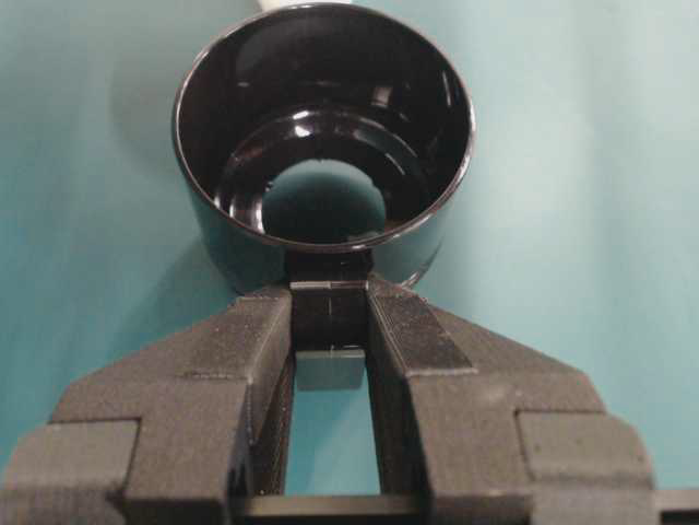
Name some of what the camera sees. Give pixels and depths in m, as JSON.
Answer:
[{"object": "cup holder", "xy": [426, 119], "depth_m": 0.186}]

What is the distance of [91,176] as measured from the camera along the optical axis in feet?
0.729

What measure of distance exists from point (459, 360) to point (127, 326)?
0.127 meters

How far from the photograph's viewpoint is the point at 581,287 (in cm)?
21.2

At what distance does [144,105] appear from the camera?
0.235 metres

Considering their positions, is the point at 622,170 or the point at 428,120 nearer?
the point at 428,120

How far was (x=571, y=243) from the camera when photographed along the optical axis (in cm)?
21.8

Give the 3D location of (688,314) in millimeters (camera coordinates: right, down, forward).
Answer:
(106, 17, 209)

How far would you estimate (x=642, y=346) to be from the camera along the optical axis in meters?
0.204

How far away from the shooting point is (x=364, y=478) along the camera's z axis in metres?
0.186

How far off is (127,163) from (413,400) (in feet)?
0.539

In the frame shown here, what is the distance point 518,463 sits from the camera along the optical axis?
7.5cm

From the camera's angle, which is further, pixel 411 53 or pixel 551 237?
pixel 551 237

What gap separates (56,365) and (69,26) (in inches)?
5.00

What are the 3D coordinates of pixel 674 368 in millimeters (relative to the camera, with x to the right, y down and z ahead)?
(99, 32, 202)

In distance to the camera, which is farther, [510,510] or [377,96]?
[377,96]

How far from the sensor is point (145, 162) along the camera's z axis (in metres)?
0.225
